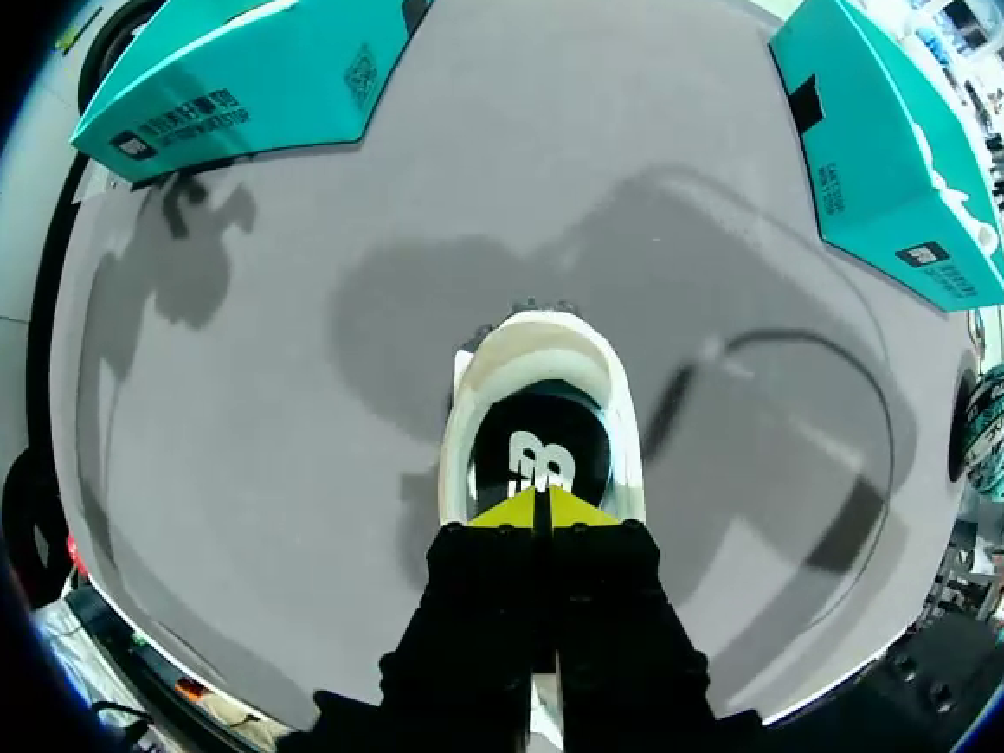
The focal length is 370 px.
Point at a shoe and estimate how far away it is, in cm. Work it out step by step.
Position in the image: (540, 419)
Opposite edges: (450, 414), (632, 410)
Size in pixels = sqrt((632 - 450)**2 + (414 - 410)**2) = 182 px
Physical size ~ 6.7 cm
Distance = focal length * physical size / size in pixels = 370 * 6.7 / 182 = 13.6 cm
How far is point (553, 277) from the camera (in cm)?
22.7
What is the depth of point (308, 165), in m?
0.21
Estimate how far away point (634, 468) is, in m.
0.14
